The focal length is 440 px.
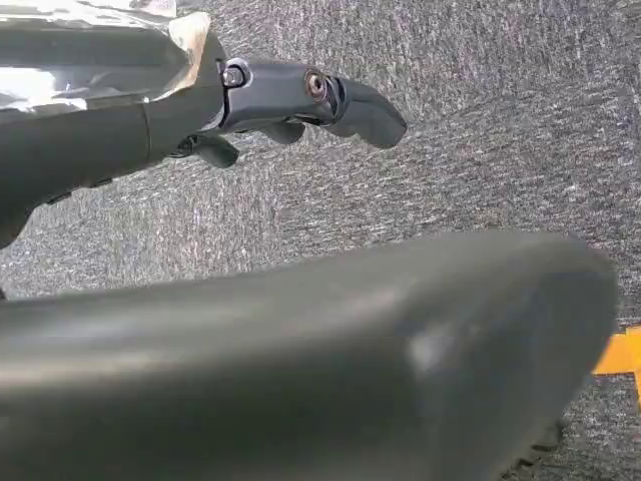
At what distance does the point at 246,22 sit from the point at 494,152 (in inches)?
15.68

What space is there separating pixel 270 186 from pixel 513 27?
0.326 metres

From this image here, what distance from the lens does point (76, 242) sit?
0.709 metres

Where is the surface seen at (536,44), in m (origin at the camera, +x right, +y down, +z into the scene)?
(0.223, -0.204, 0.468)

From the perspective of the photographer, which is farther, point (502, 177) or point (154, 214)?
point (154, 214)

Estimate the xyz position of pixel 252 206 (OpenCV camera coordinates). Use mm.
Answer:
(-91, -45, 577)

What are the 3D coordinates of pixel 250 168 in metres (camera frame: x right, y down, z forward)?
(-0.095, -0.097, 0.587)

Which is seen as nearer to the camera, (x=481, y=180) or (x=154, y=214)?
(x=481, y=180)

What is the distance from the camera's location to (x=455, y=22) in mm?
505

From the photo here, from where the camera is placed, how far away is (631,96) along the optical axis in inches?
16.87

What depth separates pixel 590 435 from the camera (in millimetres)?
402

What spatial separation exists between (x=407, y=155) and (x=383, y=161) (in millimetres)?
28

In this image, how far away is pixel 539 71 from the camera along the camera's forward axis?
18.24 inches

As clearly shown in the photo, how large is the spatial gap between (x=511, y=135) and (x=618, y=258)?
15.3 centimetres

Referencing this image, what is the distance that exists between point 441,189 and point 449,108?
9.2 cm

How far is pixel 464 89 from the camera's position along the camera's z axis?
0.491 metres

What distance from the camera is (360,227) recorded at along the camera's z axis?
51.5 cm

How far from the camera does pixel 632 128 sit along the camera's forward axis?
1.392 feet

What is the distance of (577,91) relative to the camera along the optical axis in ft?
1.467

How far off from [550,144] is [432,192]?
0.397 ft
